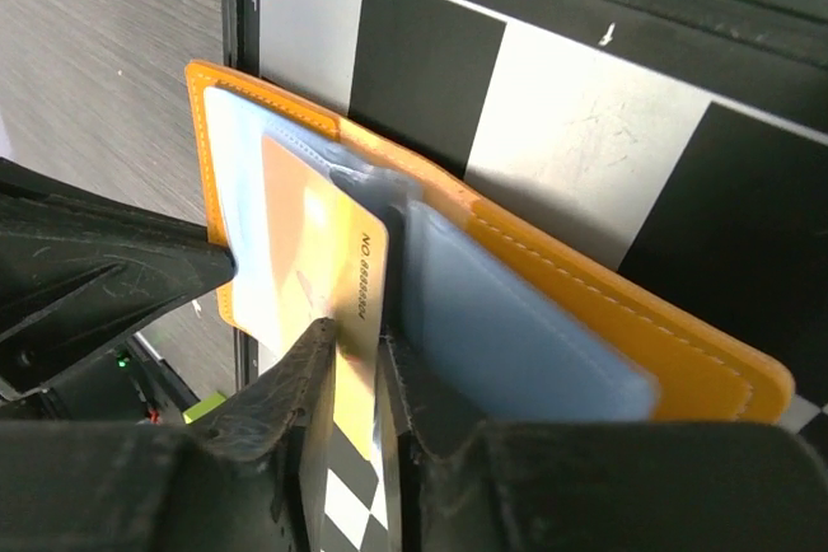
Q: In this picture, the cream card at [314, 247] is left of the gripper or right?
Options: left | right
A: left
Q: How deep is the cream card at [314, 247] relative to the fingertips, in the gripper's pointing direction (mm)? Roughly is fine.
A: 15 mm
Q: What's the range from the camera to the holder at [639, 335]?
Options: 10 mm | 43 mm | 21 mm | 88 mm
A: 88 mm
Q: How far into the scene is the light blue card at [513, 323], counting from the camera?
Options: 101 mm | 190 mm
A: 101 mm
Q: Which way to the light blue card at [513, 323] from the tool tip, left or right?
Options: right | left
A: right
